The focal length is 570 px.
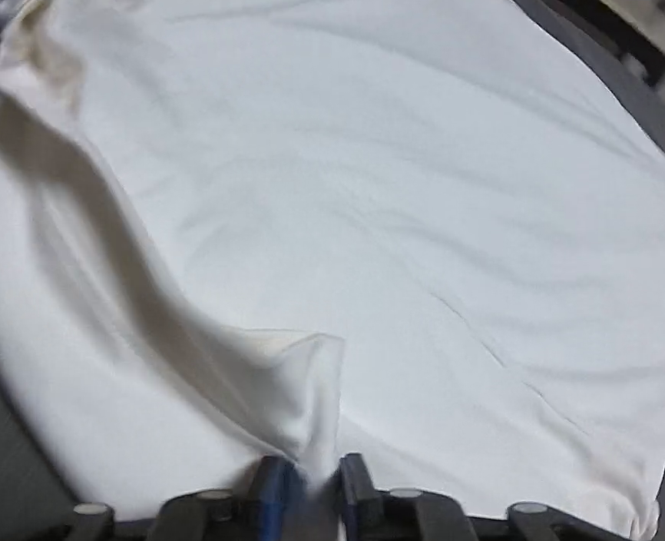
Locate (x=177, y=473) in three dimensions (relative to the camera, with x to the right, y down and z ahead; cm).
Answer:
(-3.8, 5.0, 13.0)

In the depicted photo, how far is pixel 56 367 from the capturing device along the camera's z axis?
14.6cm

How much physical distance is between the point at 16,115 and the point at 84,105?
0.033 meters

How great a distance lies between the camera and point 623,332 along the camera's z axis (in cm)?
26.4

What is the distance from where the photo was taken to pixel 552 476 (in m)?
0.195

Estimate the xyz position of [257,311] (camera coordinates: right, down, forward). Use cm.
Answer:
(-2.4, 1.3, 18.3)

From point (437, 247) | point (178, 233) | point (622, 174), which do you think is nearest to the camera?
point (178, 233)

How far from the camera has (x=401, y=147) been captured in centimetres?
26.6

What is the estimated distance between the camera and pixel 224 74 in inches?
9.71

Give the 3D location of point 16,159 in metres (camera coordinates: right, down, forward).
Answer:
(-0.098, -0.037, 0.157)

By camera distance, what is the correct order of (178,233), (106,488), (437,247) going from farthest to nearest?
(437,247) > (178,233) > (106,488)

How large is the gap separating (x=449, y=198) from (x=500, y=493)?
0.135 m

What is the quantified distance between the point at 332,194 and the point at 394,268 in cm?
4.0

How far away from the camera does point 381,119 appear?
273 millimetres

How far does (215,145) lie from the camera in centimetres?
21.8

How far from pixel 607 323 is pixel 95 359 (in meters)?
0.235

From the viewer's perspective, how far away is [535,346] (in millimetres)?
230

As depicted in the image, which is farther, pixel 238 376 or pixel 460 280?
pixel 460 280

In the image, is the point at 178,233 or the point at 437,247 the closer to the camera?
the point at 178,233

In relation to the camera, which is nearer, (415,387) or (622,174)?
(415,387)

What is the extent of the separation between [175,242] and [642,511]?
219 mm

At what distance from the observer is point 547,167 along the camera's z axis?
1.031 feet

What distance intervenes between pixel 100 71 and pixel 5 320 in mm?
118
